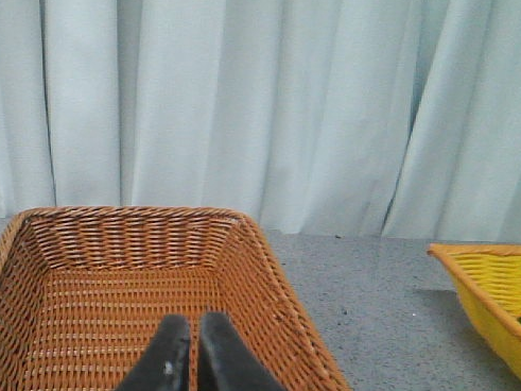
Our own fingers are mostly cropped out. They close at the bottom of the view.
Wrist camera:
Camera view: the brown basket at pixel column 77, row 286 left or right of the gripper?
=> I'm going with left.
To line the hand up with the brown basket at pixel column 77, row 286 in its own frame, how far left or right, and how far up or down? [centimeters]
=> Move 10.4 centimeters to the left and 15.5 centimeters down.
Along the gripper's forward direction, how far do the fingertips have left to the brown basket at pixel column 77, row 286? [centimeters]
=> I'd say 35.0 centimeters.
